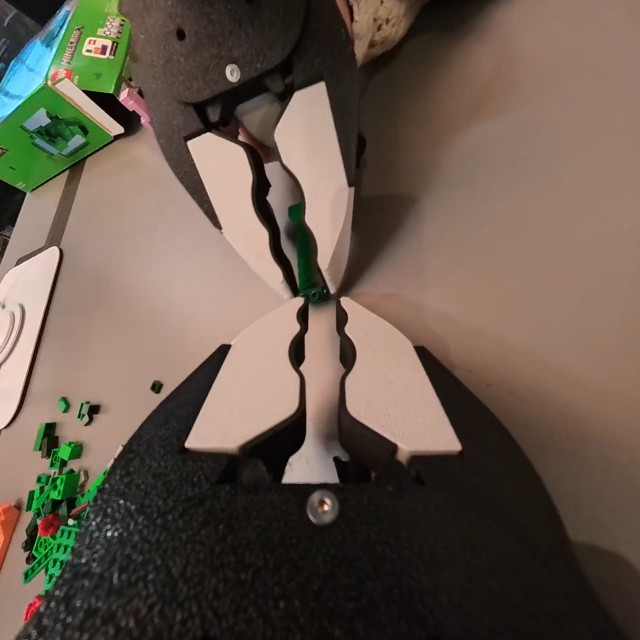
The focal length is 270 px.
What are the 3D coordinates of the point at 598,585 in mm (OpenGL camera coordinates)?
(95, -90, -91)

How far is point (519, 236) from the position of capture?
13.0cm

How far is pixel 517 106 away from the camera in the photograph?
0.484 ft

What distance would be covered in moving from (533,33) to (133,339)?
13.78 inches

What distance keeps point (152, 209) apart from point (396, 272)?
0.889ft

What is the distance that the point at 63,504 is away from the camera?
0.205 meters

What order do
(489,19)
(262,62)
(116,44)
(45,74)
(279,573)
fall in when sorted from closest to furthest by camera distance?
1. (279,573)
2. (262,62)
3. (489,19)
4. (45,74)
5. (116,44)

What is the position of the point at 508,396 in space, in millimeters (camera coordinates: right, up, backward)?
(81, -33, -115)

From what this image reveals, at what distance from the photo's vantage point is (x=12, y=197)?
2.136m

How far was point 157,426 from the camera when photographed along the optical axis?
6.7 centimetres

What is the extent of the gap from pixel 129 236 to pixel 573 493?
1.260ft

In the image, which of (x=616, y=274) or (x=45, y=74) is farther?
(x=45, y=74)

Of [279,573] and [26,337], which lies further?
[26,337]

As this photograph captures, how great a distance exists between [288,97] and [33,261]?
46.0 cm

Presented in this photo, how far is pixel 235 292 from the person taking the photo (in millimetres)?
200

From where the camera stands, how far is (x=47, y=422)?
259 millimetres

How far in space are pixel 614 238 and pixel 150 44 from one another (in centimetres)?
20.8

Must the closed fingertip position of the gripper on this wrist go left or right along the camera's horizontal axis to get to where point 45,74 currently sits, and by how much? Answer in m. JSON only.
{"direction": "left", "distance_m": 0.316}

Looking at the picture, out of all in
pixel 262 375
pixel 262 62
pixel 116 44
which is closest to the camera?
pixel 262 375

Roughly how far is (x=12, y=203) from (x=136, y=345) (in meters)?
3.164

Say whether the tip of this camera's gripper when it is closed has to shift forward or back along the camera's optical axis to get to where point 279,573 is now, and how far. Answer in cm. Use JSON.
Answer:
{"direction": "back", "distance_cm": 10.2}

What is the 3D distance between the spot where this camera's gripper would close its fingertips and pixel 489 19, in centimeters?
21.1

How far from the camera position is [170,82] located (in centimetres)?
11.2

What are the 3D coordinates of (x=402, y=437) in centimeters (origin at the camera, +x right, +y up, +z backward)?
(2.0, -2.9, -6.6)

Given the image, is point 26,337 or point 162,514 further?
point 26,337

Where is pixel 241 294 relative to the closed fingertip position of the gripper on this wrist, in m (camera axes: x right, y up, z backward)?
(-0.058, 0.009, -0.053)
